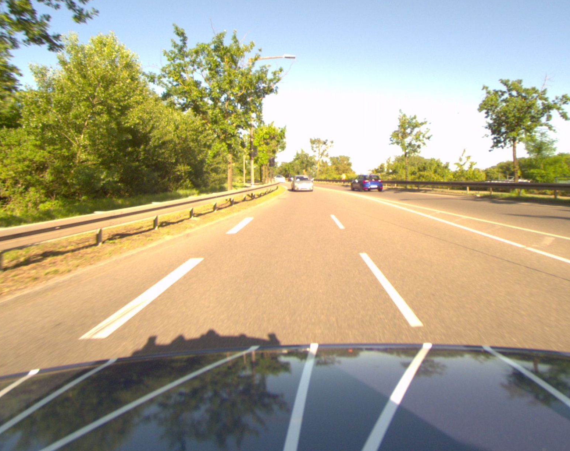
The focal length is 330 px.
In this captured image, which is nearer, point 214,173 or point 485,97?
point 485,97

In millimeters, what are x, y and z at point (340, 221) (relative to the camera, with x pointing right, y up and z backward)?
(1922, 139, -11177)

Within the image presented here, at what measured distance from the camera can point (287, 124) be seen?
26.1 meters

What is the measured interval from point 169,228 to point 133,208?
6.21 m

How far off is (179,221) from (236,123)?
5.53m

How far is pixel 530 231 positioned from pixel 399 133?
822 inches

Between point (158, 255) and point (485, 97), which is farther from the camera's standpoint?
point (485, 97)

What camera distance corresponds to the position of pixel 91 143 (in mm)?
14768

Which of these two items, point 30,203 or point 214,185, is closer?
point 30,203

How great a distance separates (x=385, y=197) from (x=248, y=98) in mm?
9677

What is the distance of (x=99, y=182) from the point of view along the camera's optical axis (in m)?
15.5

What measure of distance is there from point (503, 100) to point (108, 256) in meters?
19.2

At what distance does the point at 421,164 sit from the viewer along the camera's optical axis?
38.4m

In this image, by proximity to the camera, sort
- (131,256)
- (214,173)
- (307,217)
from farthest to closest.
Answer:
(214,173)
(307,217)
(131,256)

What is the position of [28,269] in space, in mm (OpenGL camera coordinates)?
(-4325, -694, -6335)

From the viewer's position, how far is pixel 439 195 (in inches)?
776

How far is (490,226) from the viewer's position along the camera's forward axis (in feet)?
29.9

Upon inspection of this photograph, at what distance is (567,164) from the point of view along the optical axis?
18.4 m

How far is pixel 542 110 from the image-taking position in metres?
14.2

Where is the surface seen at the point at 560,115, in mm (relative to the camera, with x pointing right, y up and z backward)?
(14041, 5466, -15148)

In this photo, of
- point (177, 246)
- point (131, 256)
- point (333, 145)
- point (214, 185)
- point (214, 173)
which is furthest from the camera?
point (333, 145)

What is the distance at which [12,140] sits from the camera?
46.7 ft

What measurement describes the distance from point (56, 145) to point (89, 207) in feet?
13.1
